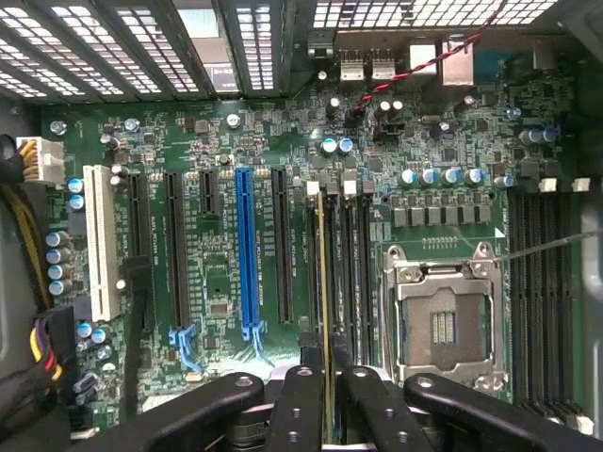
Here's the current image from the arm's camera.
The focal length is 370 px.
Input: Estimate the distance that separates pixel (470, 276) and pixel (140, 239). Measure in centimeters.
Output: Approx. 19.8 centimetres.
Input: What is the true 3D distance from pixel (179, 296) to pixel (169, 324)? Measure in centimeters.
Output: Approx. 2.0 centimetres.
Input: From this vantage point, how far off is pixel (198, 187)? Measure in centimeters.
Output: Approx. 21.8 centimetres.
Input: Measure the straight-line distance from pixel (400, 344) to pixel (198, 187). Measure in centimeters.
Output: Approx. 15.4 centimetres.
